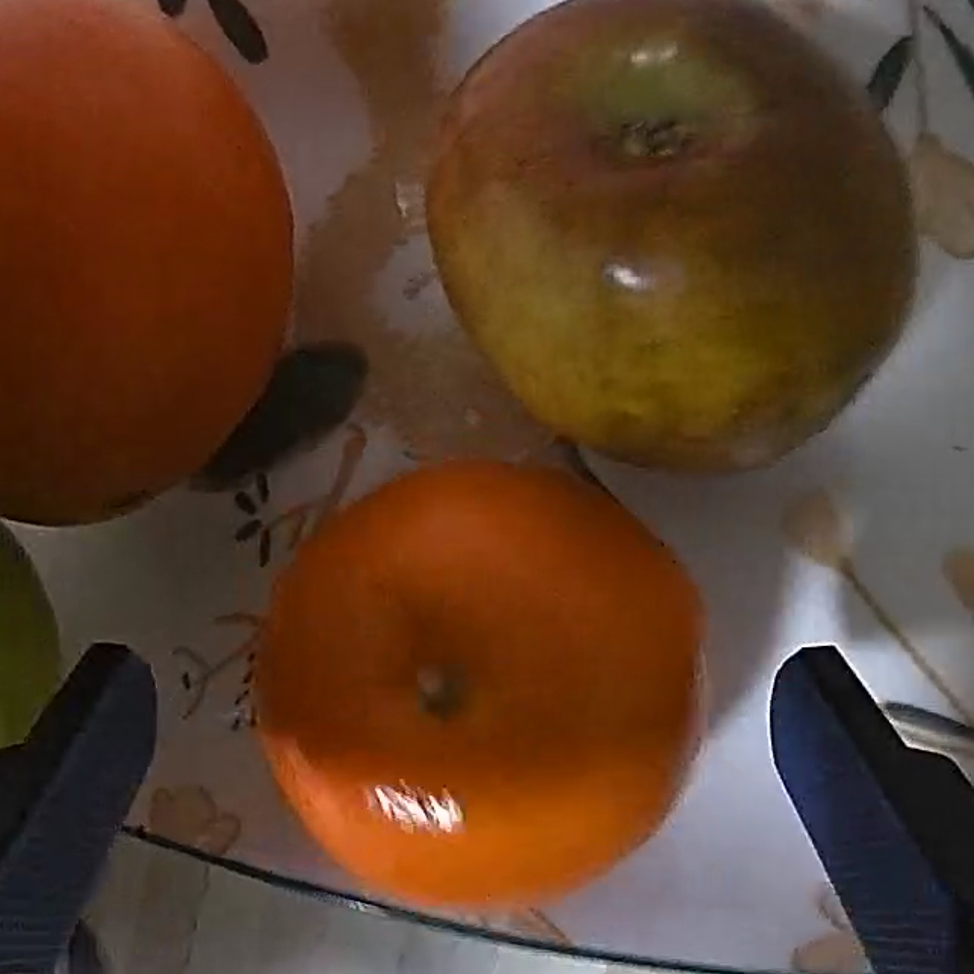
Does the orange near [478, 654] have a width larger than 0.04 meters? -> Yes.
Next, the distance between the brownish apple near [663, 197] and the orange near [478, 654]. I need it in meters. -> 0.056 meters.
